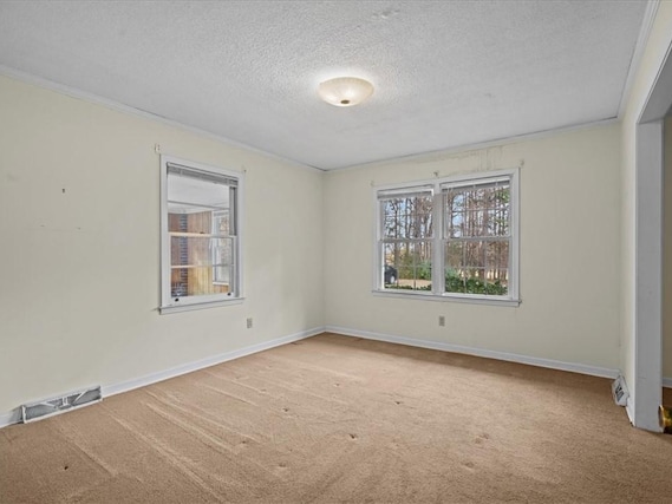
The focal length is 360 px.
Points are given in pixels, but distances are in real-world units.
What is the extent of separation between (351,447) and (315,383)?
1181mm

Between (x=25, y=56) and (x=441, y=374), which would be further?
(x=441, y=374)

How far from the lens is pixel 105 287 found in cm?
319

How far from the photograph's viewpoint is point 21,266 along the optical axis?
273cm

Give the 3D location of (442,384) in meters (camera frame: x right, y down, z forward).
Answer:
(1.02, 1.26, 3.39)

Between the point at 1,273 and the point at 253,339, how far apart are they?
253 centimetres

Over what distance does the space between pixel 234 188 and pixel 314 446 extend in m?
3.09

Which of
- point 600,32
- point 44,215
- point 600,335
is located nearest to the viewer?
point 600,32

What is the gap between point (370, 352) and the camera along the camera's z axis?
449 cm

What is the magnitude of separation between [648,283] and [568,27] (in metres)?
1.75

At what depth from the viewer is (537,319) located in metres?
3.92

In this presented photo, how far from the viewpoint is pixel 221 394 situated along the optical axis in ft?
10.5

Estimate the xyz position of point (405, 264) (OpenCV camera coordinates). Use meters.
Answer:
(0.99, 0.18, 5.04)

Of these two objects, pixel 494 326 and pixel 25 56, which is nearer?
pixel 25 56

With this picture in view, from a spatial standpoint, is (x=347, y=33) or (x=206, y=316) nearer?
(x=347, y=33)

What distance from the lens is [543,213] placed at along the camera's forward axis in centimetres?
390

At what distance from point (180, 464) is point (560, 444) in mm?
2405

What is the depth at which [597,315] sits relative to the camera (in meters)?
3.60

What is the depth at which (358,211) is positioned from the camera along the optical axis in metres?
5.33

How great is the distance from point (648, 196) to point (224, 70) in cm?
310

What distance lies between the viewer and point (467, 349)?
172 inches

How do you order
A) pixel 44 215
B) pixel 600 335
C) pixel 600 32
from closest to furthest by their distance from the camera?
pixel 600 32 < pixel 44 215 < pixel 600 335

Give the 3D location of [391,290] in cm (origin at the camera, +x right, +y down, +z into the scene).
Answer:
(79, 55, 504)
